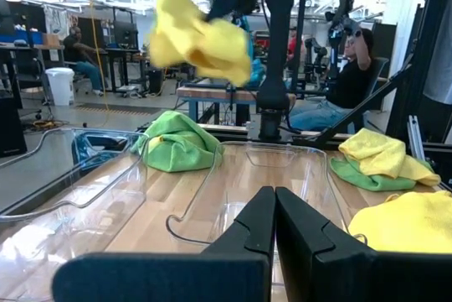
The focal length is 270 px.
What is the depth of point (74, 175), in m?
0.522
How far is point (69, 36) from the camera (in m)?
3.731
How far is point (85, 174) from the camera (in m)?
0.548
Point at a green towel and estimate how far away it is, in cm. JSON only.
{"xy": [182, 146], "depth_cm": 56.7}
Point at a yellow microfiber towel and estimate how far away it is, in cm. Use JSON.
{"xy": [422, 222], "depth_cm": 30.5}
